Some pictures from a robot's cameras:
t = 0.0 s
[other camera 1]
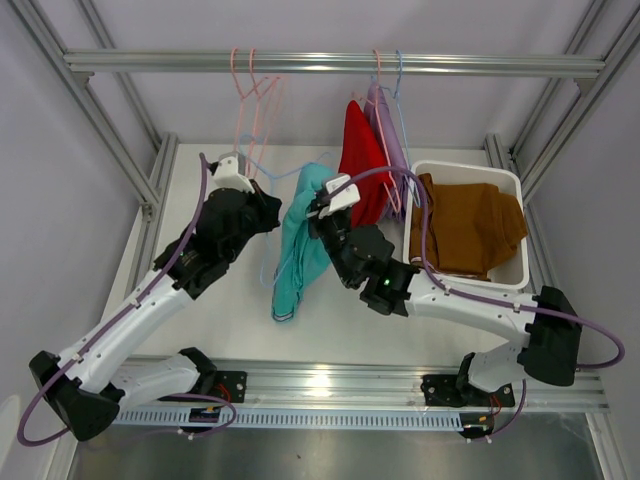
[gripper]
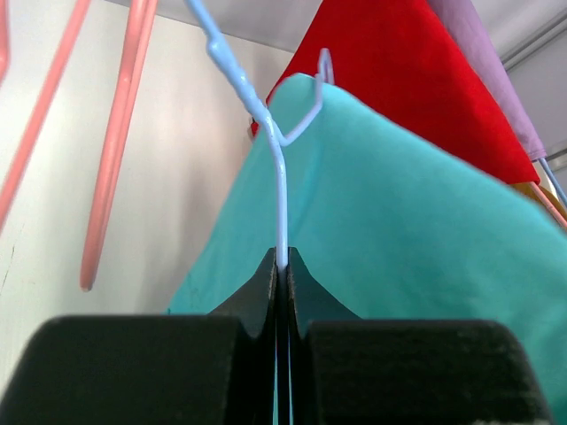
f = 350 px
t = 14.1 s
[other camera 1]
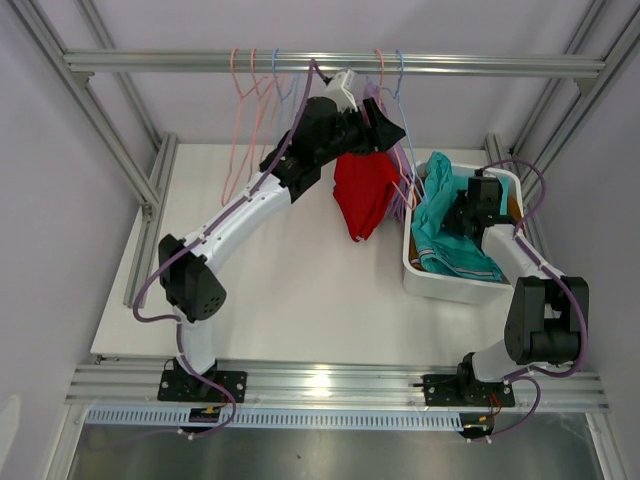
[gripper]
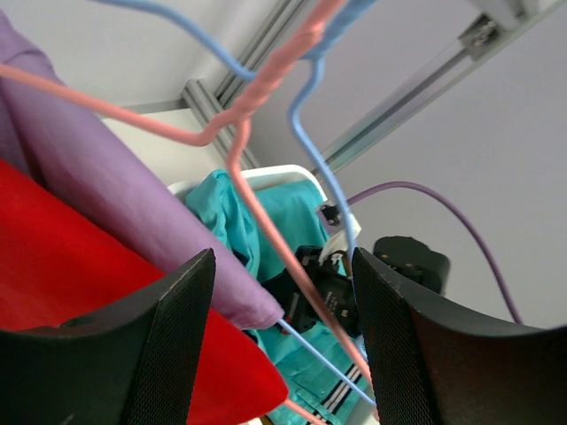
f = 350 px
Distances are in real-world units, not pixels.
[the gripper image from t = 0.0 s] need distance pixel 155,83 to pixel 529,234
497 mm

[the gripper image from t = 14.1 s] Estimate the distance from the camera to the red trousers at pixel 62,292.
184 mm

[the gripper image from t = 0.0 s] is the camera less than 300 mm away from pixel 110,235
no

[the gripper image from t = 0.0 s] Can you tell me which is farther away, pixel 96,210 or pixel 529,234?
pixel 96,210

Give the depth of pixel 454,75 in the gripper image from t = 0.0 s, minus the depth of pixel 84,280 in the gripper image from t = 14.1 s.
107 mm

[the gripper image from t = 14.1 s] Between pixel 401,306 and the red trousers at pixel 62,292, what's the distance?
179 mm

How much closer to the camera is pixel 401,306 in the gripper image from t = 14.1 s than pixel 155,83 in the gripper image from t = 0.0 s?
399 mm

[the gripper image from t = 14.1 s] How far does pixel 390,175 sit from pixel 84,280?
549 mm

